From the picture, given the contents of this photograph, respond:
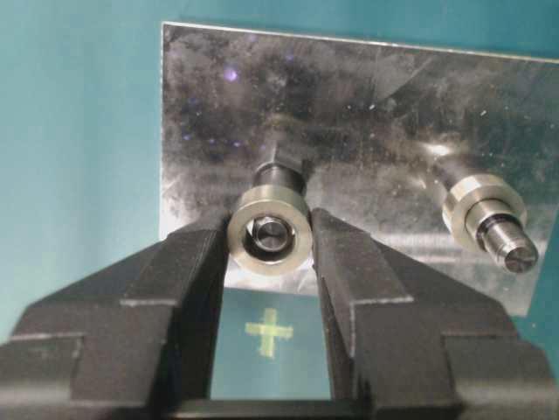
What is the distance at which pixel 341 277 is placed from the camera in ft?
0.351

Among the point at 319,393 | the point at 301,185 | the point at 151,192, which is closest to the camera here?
the point at 301,185

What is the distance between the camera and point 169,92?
0.199 metres

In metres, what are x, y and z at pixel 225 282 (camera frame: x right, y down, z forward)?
(-0.020, 0.025, 0.227)

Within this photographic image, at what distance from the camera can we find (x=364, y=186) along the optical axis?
210 mm

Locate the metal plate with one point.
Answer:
[367, 114]

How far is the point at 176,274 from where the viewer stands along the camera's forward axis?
10.5 cm

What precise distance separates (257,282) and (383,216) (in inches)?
2.22

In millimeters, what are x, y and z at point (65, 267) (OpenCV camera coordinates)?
(-95, 22, 256)

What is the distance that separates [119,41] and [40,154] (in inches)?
2.31

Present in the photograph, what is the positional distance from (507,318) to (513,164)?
0.136 metres

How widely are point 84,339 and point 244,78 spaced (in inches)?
5.29

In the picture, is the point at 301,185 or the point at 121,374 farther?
the point at 301,185

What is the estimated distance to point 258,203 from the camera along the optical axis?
0.146 m

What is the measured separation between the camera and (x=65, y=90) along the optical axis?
0.224 metres

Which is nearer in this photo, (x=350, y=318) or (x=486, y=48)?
(x=350, y=318)

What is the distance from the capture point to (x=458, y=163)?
8.10 inches

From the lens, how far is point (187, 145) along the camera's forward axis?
20.6 centimetres
